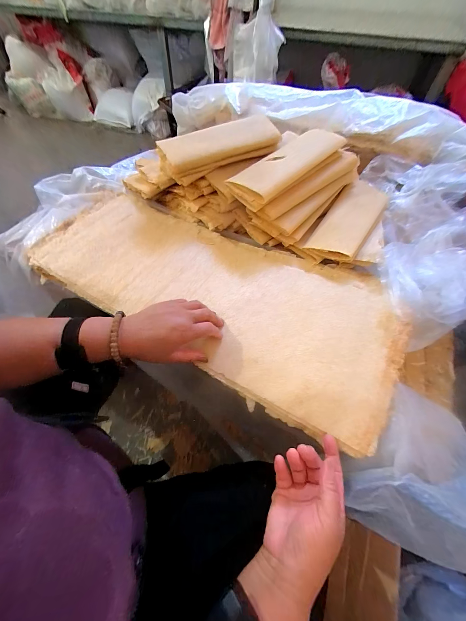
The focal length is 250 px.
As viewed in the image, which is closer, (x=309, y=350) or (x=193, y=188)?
(x=309, y=350)

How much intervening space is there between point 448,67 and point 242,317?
1.865 metres

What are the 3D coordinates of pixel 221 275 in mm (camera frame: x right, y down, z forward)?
(-23, -70, 498)

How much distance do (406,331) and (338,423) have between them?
7.67 inches

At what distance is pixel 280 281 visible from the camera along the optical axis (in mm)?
488

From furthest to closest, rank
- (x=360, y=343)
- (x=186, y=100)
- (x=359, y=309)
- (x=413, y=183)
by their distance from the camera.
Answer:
(x=186, y=100), (x=413, y=183), (x=359, y=309), (x=360, y=343)

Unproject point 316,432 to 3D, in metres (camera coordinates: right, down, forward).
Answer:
(0.114, 0.168, 0.338)

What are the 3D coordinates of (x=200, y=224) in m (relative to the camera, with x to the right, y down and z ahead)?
(-0.077, -0.207, 0.592)

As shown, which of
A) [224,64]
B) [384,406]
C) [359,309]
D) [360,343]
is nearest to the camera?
[384,406]

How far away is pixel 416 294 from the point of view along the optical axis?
0.359 metres

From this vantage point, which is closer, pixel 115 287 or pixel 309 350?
pixel 309 350

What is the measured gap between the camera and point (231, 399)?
0.677 meters

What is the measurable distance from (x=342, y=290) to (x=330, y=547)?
0.372 metres

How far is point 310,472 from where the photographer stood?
1.015 ft

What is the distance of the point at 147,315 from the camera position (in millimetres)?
358

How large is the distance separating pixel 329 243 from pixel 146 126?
8.070 ft

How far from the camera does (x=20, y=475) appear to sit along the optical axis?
0.713ft

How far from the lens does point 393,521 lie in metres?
0.274

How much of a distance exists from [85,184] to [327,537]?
89.2 cm

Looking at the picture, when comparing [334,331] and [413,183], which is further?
[413,183]

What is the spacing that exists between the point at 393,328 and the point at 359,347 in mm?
67

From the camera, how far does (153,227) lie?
1.932 feet

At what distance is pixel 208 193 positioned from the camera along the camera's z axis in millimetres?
575
